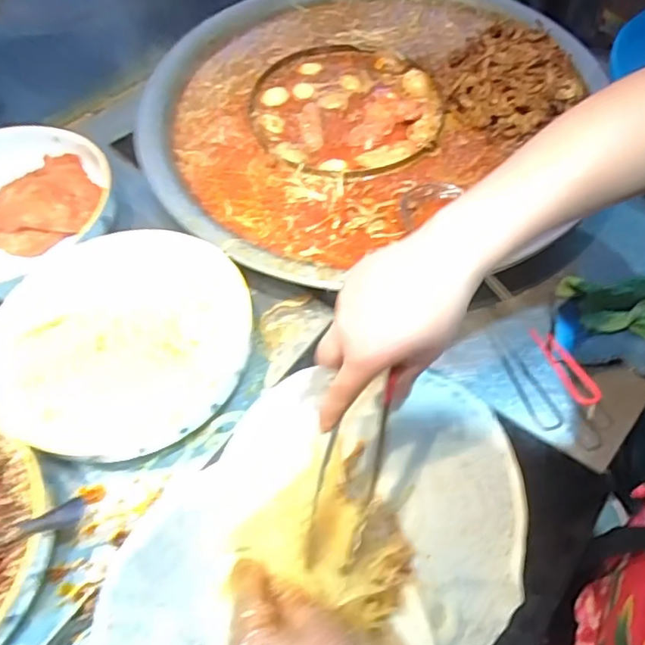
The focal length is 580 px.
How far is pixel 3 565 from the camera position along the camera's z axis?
0.48 m

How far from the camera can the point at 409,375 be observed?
41.8cm

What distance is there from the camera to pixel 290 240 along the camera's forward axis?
0.64m

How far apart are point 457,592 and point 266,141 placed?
53.6 centimetres

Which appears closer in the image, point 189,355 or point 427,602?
point 427,602

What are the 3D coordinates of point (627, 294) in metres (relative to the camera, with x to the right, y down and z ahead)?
(0.310, -0.029, 0.556)

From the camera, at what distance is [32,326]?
0.59 meters

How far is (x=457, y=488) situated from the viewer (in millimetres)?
490

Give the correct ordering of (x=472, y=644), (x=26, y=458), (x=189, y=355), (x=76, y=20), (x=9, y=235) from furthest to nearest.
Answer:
1. (x=76, y=20)
2. (x=9, y=235)
3. (x=189, y=355)
4. (x=26, y=458)
5. (x=472, y=644)

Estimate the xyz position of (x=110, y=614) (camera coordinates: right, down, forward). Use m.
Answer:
(-0.155, 0.217, 0.469)

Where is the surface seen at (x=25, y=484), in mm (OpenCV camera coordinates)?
(-230, 127, 501)

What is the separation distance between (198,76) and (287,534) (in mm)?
617

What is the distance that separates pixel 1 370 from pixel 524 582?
477 mm

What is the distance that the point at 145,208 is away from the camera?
762mm

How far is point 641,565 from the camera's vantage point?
382 mm

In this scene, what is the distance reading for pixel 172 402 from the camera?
0.55m

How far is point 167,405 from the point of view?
1.788ft

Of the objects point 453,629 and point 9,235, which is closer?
point 453,629

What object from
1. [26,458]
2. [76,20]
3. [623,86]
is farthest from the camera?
[76,20]

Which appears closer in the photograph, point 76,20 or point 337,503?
point 337,503

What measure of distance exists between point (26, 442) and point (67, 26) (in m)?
0.63

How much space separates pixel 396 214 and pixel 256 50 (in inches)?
14.36

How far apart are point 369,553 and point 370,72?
0.61 meters
